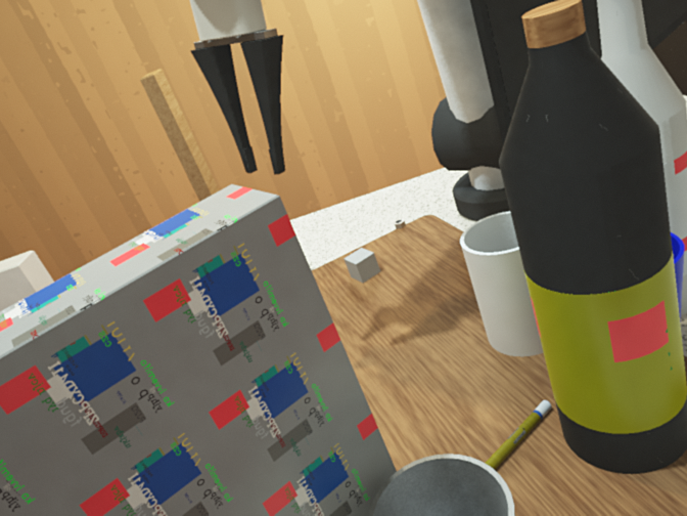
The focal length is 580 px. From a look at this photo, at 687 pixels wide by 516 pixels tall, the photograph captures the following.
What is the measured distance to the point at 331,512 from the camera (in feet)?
1.141

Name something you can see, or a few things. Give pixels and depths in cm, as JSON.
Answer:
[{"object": "cube", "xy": [362, 265], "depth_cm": 76.5}, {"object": "bottle", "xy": [596, 250], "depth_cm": 33.2}]

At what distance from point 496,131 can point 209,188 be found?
4.057 feet

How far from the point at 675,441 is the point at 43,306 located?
1.319 feet

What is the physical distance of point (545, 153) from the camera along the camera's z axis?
32.0 centimetres

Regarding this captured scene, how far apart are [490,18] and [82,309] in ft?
1.363

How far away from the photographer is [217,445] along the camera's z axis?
294mm

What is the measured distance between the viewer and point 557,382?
412 millimetres

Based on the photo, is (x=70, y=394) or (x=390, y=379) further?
(x=390, y=379)

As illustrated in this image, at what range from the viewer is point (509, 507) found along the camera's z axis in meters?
0.314

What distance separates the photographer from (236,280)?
282 mm

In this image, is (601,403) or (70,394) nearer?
(70,394)

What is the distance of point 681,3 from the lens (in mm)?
771

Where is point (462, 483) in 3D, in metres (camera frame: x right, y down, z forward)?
(0.073, 0.138, 0.360)

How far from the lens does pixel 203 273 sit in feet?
0.893

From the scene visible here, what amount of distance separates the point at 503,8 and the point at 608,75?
0.759 feet

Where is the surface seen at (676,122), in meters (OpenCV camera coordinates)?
(0.256, -0.104, 0.455)
